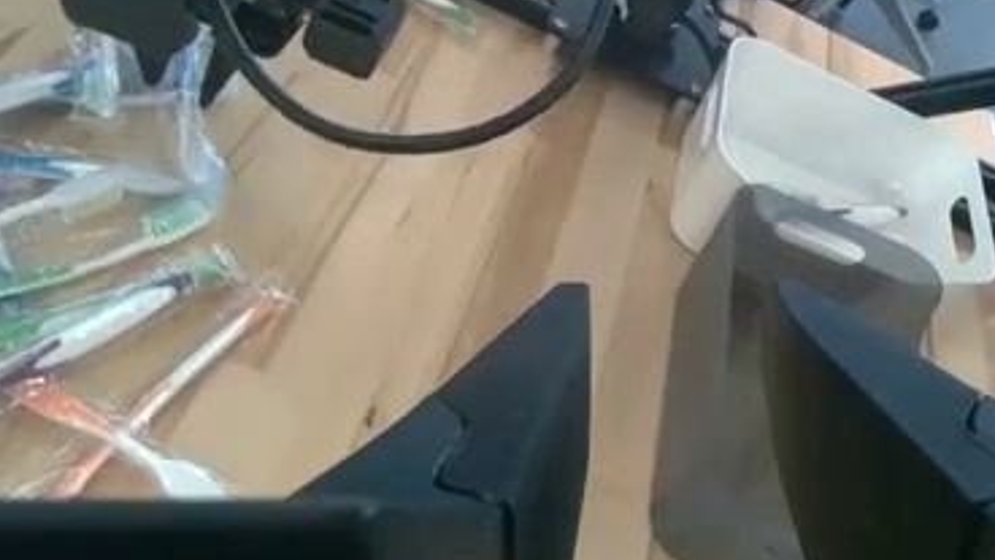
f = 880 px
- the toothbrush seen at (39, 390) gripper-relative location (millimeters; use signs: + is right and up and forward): -241, -153, +197
